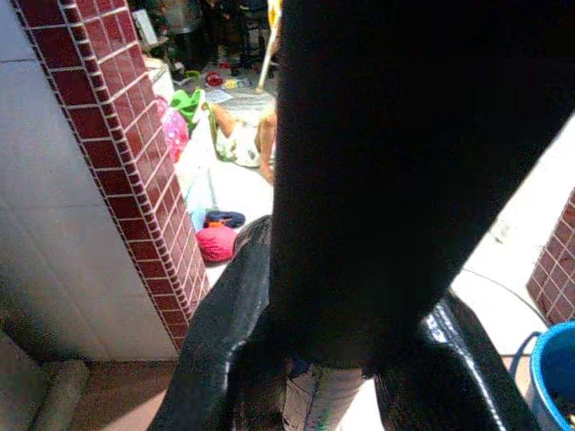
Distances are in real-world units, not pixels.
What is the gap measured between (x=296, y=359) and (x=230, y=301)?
18 mm

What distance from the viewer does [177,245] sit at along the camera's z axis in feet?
2.39

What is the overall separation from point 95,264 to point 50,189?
17.9 cm

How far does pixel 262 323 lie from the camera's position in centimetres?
6.0

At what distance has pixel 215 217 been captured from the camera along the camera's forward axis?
1.27 metres

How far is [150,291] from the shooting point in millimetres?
729

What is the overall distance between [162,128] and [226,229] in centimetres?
55.7

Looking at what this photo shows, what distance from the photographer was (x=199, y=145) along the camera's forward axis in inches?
41.69

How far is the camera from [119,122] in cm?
51.6

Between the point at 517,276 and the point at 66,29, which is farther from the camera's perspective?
the point at 517,276

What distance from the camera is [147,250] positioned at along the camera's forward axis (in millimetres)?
656

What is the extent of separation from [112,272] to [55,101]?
34.7cm

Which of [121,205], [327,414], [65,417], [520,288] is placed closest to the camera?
[327,414]

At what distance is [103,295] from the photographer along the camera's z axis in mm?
759

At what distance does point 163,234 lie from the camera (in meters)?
0.66

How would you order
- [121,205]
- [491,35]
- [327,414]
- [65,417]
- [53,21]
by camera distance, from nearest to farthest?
1. [491,35]
2. [327,414]
3. [53,21]
4. [121,205]
5. [65,417]

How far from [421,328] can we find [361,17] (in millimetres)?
49

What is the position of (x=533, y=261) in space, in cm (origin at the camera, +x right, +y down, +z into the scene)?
(69.7, 14.8, 105.0)

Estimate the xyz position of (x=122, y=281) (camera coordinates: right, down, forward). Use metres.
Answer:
(-0.325, 0.140, 0.722)

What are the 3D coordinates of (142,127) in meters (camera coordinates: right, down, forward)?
(-0.235, -0.132, 0.592)

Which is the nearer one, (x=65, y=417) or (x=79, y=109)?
(x=79, y=109)

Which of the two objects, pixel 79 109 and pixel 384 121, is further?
pixel 79 109

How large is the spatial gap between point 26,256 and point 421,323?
32.37 inches
